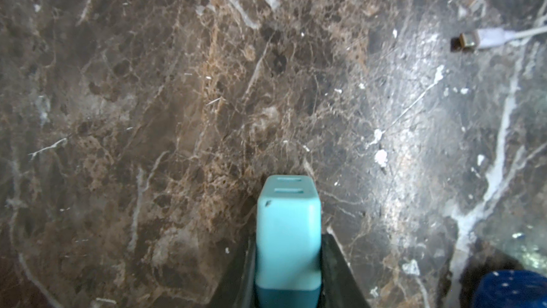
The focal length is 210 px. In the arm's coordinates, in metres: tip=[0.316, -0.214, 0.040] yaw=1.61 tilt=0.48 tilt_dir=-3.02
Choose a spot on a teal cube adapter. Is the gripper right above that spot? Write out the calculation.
Teal cube adapter: at (288, 227)
Where the gripper would land: (287, 243)
Error right in the picture ≈ 0.002 m
Error up in the picture ≈ 0.014 m
Picture right, in the arm's axes = (cos(yaw), sin(yaw)) = (cos(1.61), sin(1.61)) = (-0.039, 0.999)
Picture up, in the arm's axes = (-sin(yaw), cos(yaw)) = (-0.999, -0.039)
Move = error right × picture right + error up × picture up = 0.002 × (-0.039, 0.999) + 0.014 × (-0.999, -0.039) = (-0.014, 0.001) m
Target = tip + move = (0.316, -0.214) + (-0.014, 0.001) = (0.302, -0.213) m
Length of the move = √((-0.014)² + 0.001²) = 0.014 m
Lined up (within 0.02 m)? 0.014 < 0.02, so yes
